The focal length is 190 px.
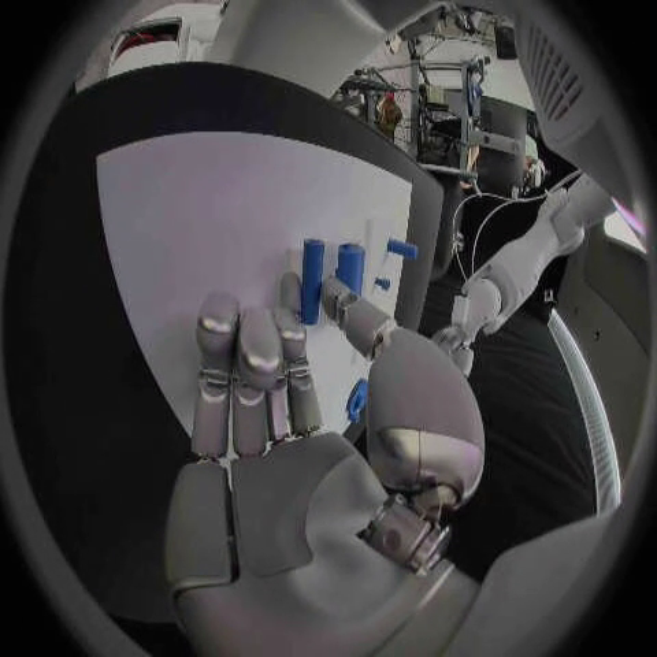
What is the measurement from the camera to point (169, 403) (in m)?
0.094

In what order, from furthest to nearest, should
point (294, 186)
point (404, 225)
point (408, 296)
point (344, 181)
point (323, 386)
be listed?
point (408, 296)
point (404, 225)
point (323, 386)
point (344, 181)
point (294, 186)

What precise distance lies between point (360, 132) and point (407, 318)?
43.6 cm

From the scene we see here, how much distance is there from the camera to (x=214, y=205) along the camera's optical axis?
86 millimetres

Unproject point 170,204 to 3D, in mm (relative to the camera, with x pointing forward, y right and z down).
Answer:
(67, -80, -51)

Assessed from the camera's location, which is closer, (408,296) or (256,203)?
(256,203)

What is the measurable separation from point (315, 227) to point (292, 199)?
0.030 meters

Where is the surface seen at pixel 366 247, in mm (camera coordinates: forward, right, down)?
(208, 51, -77)

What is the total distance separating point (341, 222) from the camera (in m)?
0.167

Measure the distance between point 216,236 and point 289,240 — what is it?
2.16 inches

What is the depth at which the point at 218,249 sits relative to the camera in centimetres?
9.6

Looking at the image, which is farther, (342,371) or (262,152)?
(342,371)

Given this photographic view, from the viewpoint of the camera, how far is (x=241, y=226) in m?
0.102

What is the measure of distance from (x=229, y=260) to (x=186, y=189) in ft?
0.142

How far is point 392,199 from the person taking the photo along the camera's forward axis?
0.230 metres

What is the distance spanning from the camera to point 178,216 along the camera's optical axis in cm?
7.3

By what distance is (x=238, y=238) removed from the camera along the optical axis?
103mm

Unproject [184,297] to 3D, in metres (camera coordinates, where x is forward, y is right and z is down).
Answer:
(0.088, -0.081, -0.014)

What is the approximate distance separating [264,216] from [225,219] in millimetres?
28

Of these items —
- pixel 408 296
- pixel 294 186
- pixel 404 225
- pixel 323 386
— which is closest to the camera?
pixel 294 186

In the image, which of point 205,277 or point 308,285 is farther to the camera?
point 308,285

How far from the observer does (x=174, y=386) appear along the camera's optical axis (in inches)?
3.71

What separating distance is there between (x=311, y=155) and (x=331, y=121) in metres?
0.041
